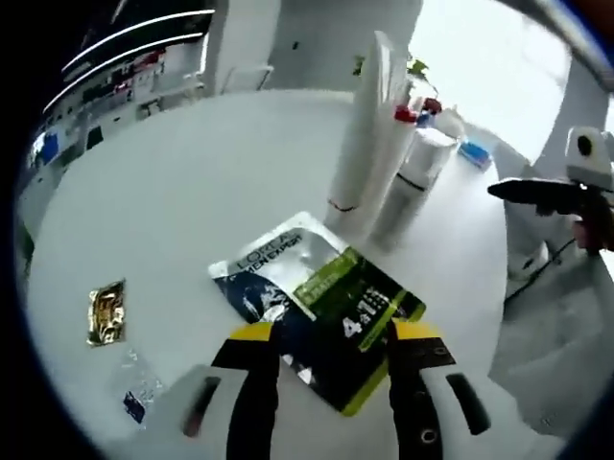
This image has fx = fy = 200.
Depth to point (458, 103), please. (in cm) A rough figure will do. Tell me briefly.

Measured from the camera, point (458, 103) is 145 cm away.

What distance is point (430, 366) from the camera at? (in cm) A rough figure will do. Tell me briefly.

Point (430, 366) appears at a camera distance of 6 cm.

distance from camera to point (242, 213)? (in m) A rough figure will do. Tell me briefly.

Seen from the camera, point (242, 213) lies at a depth of 0.21 m.

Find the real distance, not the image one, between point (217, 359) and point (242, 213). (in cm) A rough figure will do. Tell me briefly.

The distance separating point (217, 359) and point (242, 213) is roughly 17 cm.

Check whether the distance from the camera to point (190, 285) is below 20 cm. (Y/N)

Y

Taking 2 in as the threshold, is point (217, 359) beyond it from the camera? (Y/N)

Y

